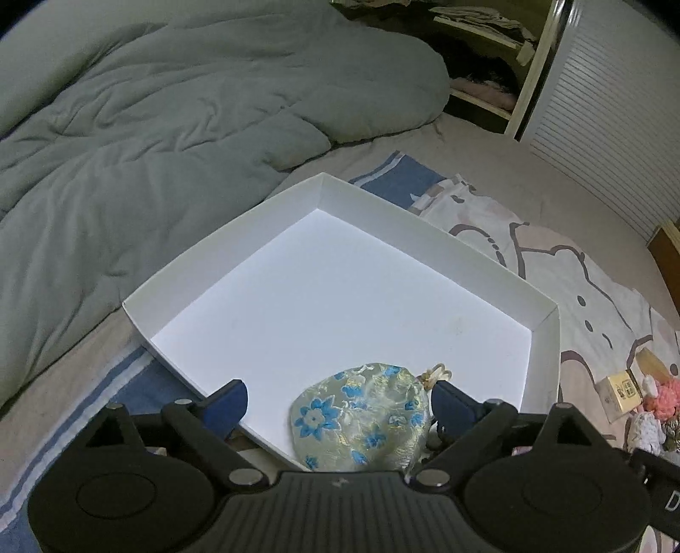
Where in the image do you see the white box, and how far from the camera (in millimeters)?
[422, 226], 329 millimeters

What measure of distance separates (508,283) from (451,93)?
934mm

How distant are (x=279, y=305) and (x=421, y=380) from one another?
0.14 m

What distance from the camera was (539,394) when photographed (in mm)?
236

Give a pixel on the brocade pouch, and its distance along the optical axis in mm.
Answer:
(361, 419), 193 mm

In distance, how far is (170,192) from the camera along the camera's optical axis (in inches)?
11.20

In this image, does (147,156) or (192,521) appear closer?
(192,521)

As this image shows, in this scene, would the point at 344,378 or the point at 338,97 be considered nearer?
the point at 344,378

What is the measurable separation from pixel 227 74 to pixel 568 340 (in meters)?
0.61

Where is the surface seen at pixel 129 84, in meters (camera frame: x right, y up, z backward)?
(-0.322, 0.348, -0.311)

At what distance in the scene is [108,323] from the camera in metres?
0.25

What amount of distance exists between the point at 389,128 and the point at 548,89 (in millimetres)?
669

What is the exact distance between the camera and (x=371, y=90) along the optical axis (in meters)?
0.57

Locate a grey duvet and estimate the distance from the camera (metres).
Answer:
[149, 149], 0.266 metres

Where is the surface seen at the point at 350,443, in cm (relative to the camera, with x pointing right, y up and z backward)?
(0.7, -8.1, -18.3)

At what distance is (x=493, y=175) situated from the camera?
618 mm

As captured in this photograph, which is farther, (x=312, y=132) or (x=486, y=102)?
(x=486, y=102)

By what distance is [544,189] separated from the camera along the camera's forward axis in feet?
2.13

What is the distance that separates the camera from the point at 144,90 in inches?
12.62

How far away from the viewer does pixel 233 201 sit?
1.146 feet
